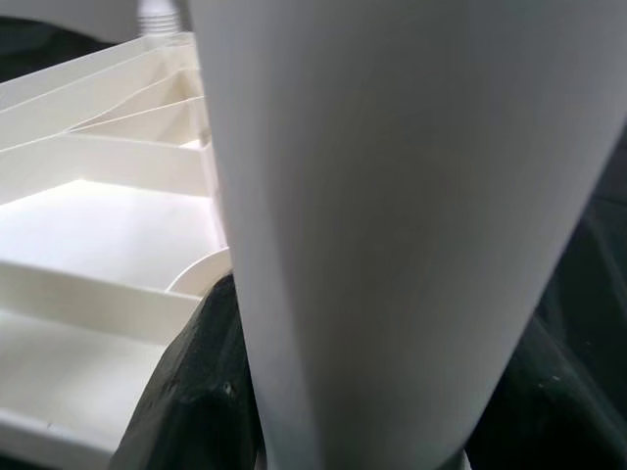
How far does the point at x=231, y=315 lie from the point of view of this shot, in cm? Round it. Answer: 6
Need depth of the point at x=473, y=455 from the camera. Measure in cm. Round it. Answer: 6
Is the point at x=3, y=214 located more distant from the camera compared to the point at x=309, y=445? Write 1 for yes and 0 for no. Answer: 1
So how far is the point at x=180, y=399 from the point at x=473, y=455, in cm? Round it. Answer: 5
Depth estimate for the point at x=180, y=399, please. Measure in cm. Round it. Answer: 5
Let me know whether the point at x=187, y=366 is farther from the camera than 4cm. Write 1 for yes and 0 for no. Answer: 1
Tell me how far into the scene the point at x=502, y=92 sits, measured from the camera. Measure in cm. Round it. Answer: 4
